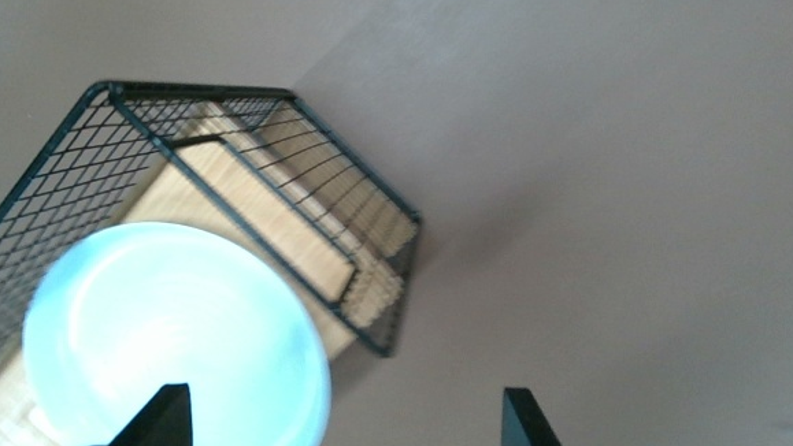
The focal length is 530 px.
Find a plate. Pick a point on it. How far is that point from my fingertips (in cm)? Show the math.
Where the fingertips would meet: pixel (352, 401), depth ≈ 16.4 cm
Plate: pixel (171, 365), depth ≈ 30.4 cm
Forward = object depth − fingertip depth = 30.4 − 16.4 = 14.0 cm
Right of the fingertips ≈ -11.3 cm
Down from the fingertips ≈ 3.1 cm
Straight-line distance = √(forward² + right² + down²) = √(14.0² + (-11.3)² + 3.1²) = 18.3 cm
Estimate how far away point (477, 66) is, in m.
0.414
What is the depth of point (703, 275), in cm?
42.6
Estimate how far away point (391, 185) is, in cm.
44.2
